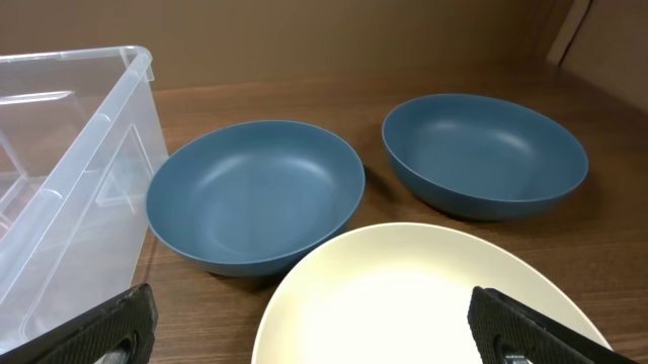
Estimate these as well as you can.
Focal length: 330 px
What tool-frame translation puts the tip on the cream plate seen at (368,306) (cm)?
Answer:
Right by 3.6 cm / down by 12.3 cm / forward by 11.9 cm.
